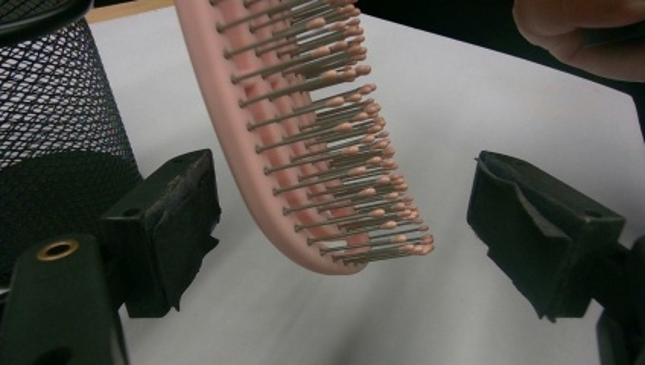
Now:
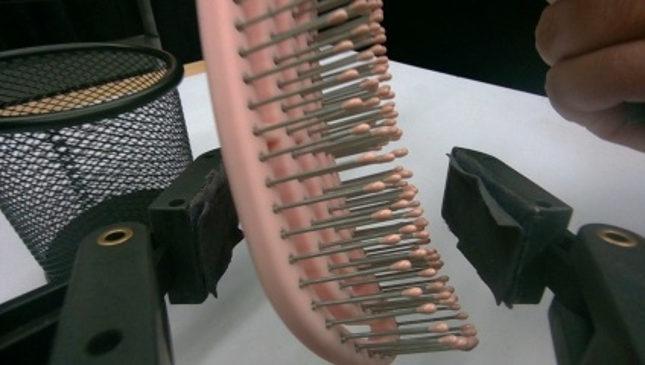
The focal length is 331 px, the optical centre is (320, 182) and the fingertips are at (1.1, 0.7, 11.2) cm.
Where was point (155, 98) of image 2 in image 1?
[63, 23]
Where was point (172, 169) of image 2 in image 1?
[100, 130]
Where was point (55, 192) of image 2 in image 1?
out of view
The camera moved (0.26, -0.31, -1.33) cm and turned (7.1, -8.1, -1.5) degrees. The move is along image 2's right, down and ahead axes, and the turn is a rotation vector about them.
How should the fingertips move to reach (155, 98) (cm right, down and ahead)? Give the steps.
In image 1: (63, 23)
Lens distortion: small
Without the rotation = (63, 23) rotated by (-7.1, 8.1, 1.5) degrees = (144, 77)
Shift in y = 77 - 98 = -21 px
Pixels from centre = 77 - 182 = -105 px
Depth = (focal length * move down - pixels from centre * move ahead) / shift = (331 * (-0.31) - (-105) * (-1.33)) / (-21) = (-102.61 - 139.65) / (-21) = -242.26 / (-21) = 11.5 cm
Right of the camera = (x - centre x) * depth / focal length = (155 - 320) * 11.5 / 331 = -5.7 cm
Down from the camera = (y - centre y) * depth / focal length = (98 - 182) * 11.5 / 331 = -2.9 cm
From the fingertips = (right, down, depth) - fingertips = (-5.7, -2.9, 11.5) - (1.1, 0.7, 11.2) = (-6.8, -3.6, 0.3) cm
Between the fingers? no
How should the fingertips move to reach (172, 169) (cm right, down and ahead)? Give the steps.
In image 1: (100, 130)
Lens distortion: small
Without the rotation = (100, 130) rotated by (-7.1, 8.1, 1.5) degrees = (165, 169)
Shift in x = 165 - 172 = -7 px, too small to triangulate
Estimated depth ≈ 14.7 cm
Right of the camera = (x - centre x) * depth / focal length = (172 - 320) * 14.7 / 331 = -6.6 cm
Down from the camera = (y - centre y) * depth / focal length = (169 - 182) * 14.7 / 331 = -0.6 cm
From the fingertips = (right, down, depth) - fingertips = (-6.6, -0.6, 14.7) - (1.1, 0.7, 11.2) = (-7.7, -1.3, 3.5) cm
Between the fingers? no
